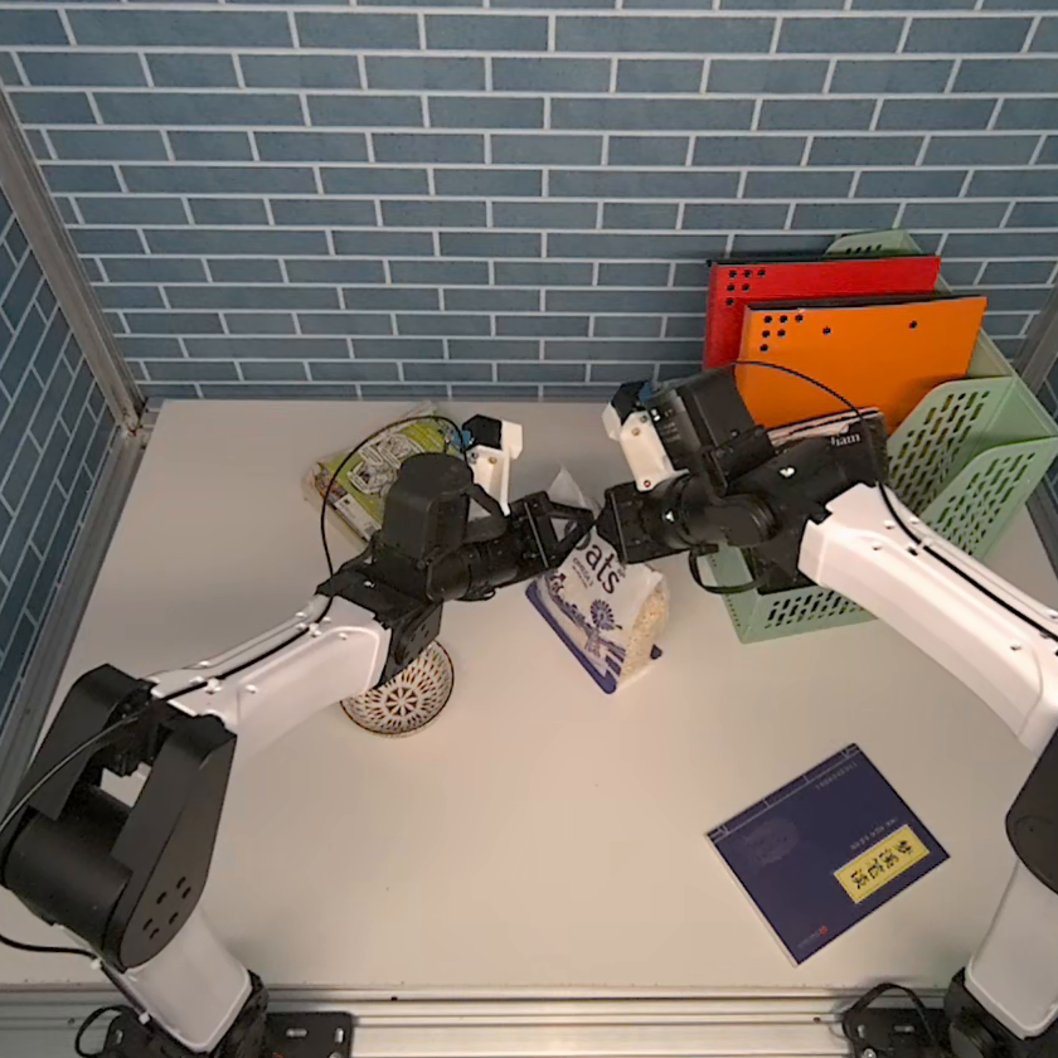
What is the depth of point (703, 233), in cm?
106.6
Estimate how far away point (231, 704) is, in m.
0.506
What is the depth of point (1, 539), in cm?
98.4
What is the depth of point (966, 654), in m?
0.522
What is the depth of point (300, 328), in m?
1.180
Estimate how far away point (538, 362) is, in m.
1.224
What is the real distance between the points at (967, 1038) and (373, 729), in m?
0.547
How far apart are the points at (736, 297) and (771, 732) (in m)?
0.467
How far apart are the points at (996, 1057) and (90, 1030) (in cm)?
69.8
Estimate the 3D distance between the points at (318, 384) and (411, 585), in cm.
62.1
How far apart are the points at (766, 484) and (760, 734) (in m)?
0.494
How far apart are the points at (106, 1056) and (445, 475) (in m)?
0.548
